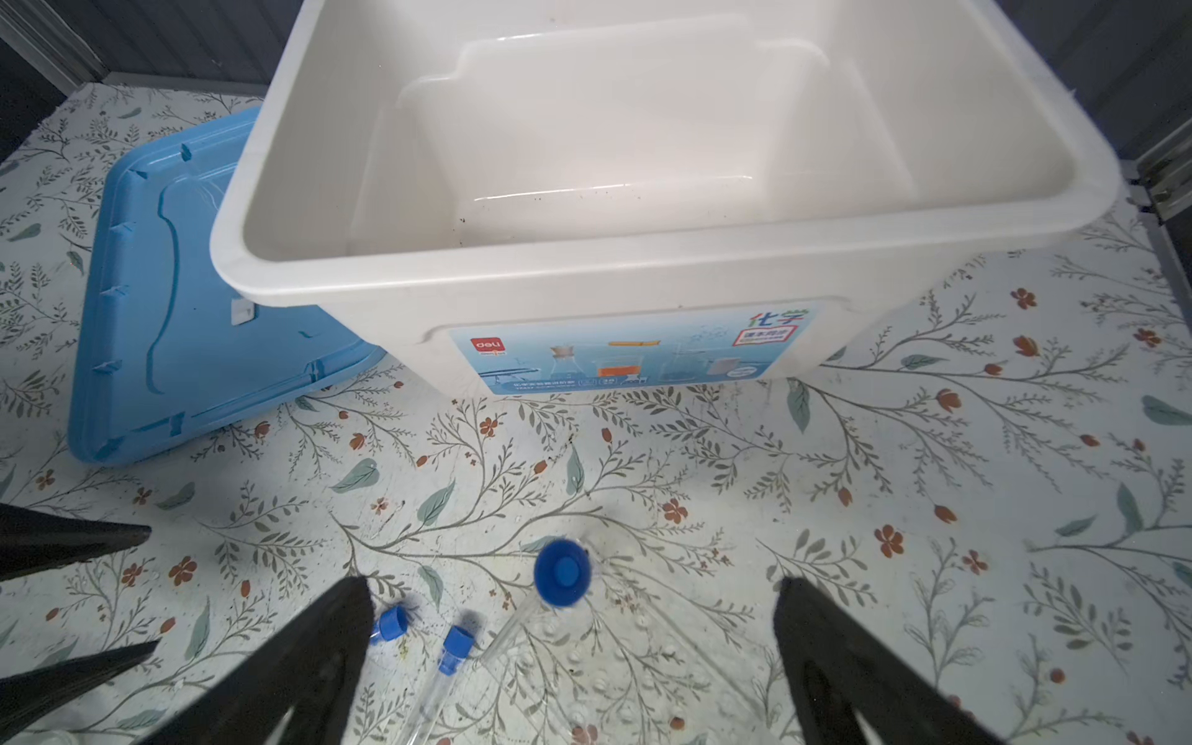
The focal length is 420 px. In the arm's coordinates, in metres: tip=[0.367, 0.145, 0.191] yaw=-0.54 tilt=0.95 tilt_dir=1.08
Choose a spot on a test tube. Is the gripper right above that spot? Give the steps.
Test tube: at (457, 645)
Spot straight below the gripper: (573, 601)
Error right in the picture ≈ -0.075 m
Error up in the picture ≈ -0.021 m
Picture right, in the arm's axes = (cos(yaw), sin(yaw)) = (cos(-0.54), sin(-0.54)) = (0.858, -0.514)
Picture up, in the arm's axes = (-sin(yaw), cos(yaw)) = (0.514, 0.858)
Move = error right × picture right + error up × picture up = -0.075 × (0.858, -0.514) + (-0.021) × (0.514, 0.858) = (-0.075, 0.021) m
New position = tip + move = (0.367, 0.145) + (-0.075, 0.021) = (0.292, 0.166) m
Length of the move = √((-0.075)² + 0.021²) = 0.078 m
Lined up (within 0.02 m)? 0.078 ≥ 0.02, so no
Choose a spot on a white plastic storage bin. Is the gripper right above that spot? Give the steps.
White plastic storage bin: at (577, 195)
Spot straight below the gripper: (573, 601)
Error right in the picture ≈ -0.003 m
Error up in the picture ≈ 0.300 m
Picture right, in the arm's axes = (cos(yaw), sin(yaw)) = (cos(-0.54), sin(-0.54)) = (0.858, -0.514)
Picture up, in the arm's axes = (-sin(yaw), cos(yaw)) = (0.514, 0.858)
Move = error right × picture right + error up × picture up = -0.003 × (0.858, -0.514) + 0.300 × (0.514, 0.858) = (0.152, 0.259) m
New position = tip + move = (0.367, 0.145) + (0.152, 0.259) = (0.519, 0.404) m
Length of the move = √(0.152² + 0.259²) = 0.300 m
Lined up (within 0.02 m)? 0.300 ≥ 0.02, so no
